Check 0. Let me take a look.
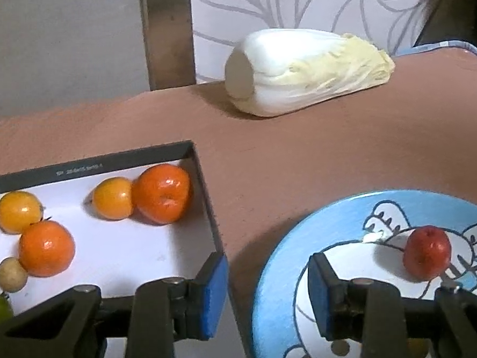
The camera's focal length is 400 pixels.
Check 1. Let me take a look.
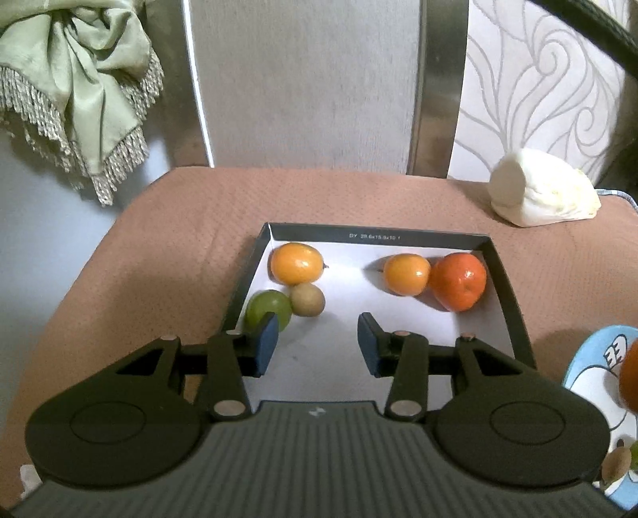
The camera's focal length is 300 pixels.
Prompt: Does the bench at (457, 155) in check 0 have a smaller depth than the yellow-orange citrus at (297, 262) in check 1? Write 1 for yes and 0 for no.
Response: 0

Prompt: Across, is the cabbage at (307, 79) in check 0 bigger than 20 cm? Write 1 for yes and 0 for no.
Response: 0

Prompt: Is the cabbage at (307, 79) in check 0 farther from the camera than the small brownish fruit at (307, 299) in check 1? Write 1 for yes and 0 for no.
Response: 1

